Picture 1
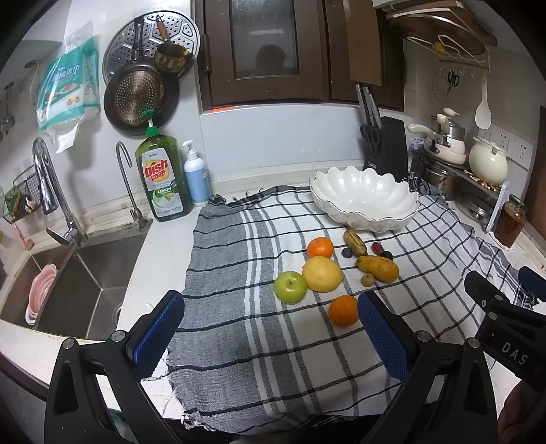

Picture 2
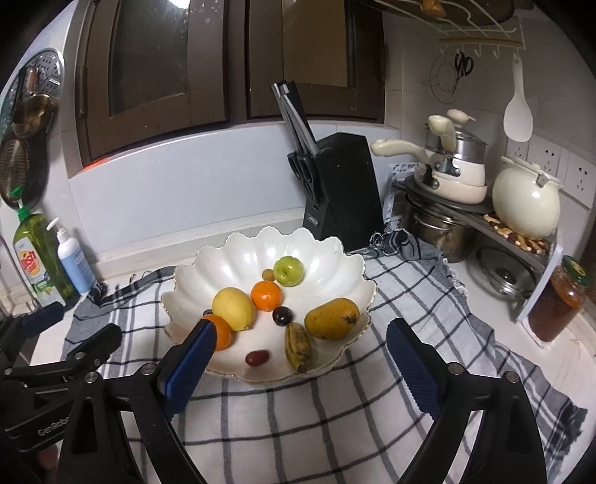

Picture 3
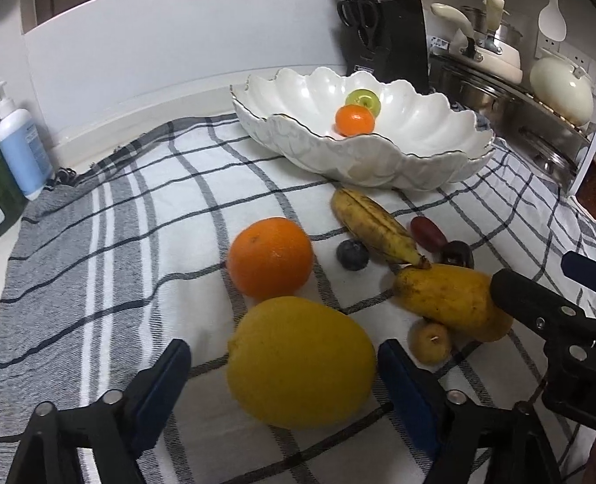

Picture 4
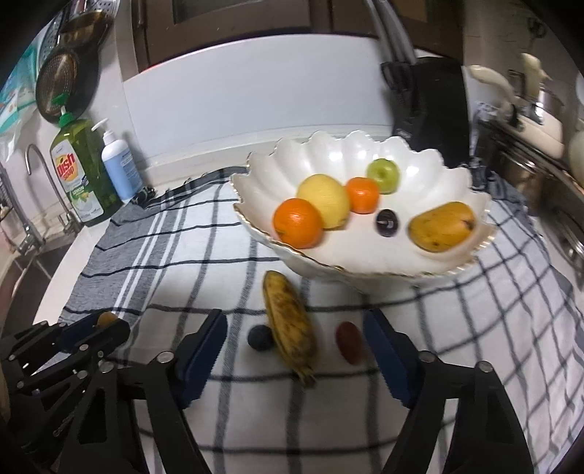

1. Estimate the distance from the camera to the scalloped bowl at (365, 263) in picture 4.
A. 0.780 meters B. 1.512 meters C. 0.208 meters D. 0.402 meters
C
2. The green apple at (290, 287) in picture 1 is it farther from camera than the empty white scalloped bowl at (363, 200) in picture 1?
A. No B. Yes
A
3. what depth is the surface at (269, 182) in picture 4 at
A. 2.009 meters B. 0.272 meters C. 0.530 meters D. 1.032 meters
B
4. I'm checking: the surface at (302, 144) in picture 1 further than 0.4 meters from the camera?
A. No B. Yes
B
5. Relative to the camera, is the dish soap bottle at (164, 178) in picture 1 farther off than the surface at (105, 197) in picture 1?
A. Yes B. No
B
